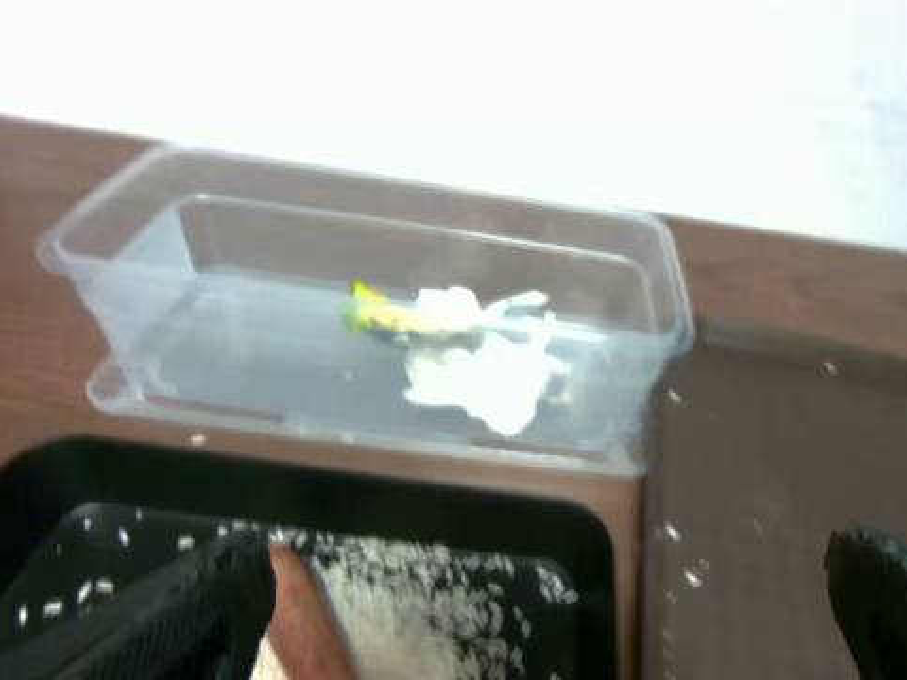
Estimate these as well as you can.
the yellow-green wrapper at <376, 308> depth along approach from the fingertips: 20.1 cm
distance, fingertips to the crumpled paper scraps at <477, 378>: 24.2 cm
the yellow-green wrapper at <376, 308> left or right of hand: left
